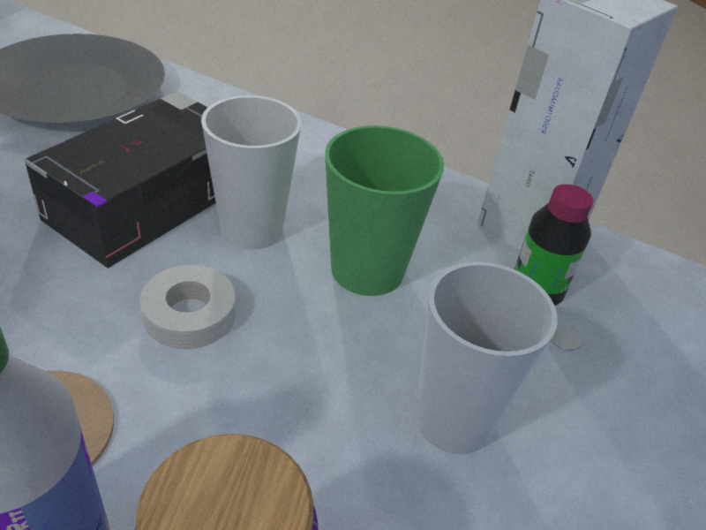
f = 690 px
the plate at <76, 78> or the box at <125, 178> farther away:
plate
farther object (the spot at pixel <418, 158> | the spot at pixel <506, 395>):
spot at pixel <418, 158>
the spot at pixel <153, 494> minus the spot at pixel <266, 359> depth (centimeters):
-22
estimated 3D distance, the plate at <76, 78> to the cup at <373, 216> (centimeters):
44
